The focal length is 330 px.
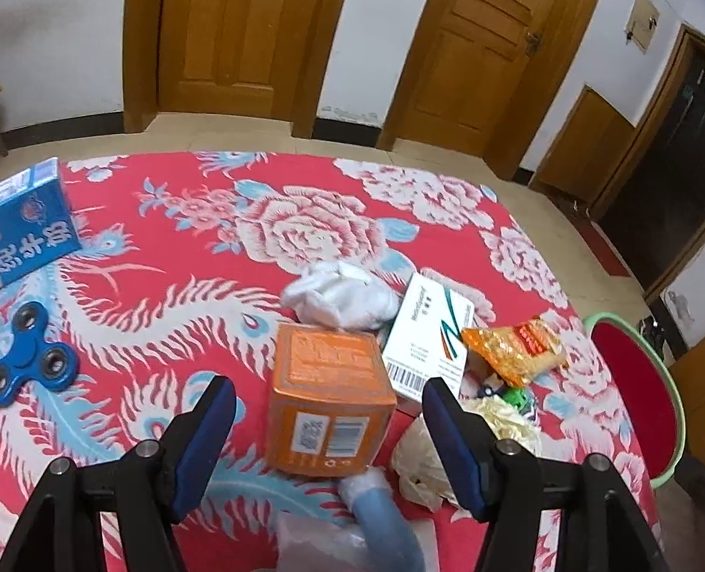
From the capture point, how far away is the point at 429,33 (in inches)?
48.25

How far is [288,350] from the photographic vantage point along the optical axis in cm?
12.5

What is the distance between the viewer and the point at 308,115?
1.48m

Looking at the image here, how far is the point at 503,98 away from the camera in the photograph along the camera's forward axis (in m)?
1.74

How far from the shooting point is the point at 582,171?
6.300 ft

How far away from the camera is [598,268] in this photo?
1.64 m

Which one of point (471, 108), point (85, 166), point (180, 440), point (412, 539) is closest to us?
point (180, 440)

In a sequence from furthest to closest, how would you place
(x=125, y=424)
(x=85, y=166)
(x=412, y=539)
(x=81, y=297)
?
1. (x=85, y=166)
2. (x=81, y=297)
3. (x=125, y=424)
4. (x=412, y=539)

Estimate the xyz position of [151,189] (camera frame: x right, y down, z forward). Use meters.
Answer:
(-0.173, -0.086, 0.242)

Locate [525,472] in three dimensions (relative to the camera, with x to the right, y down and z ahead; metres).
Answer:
(0.042, 0.044, 0.062)

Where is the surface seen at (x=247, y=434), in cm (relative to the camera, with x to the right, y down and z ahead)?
(-5.0, 7.2, 14.4)

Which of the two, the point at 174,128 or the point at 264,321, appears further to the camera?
the point at 174,128

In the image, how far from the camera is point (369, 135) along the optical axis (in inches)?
63.95

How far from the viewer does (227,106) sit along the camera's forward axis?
1.54m

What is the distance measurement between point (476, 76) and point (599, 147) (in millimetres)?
1079

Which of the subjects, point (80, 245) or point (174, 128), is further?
point (174, 128)

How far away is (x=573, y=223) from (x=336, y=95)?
1.78 metres

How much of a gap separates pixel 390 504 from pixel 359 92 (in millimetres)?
1675

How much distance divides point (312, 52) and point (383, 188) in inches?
52.69

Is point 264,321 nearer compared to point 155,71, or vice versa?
point 264,321

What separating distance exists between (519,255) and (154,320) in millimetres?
332

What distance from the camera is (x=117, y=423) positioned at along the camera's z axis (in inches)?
4.91

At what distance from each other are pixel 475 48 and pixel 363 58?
748 mm
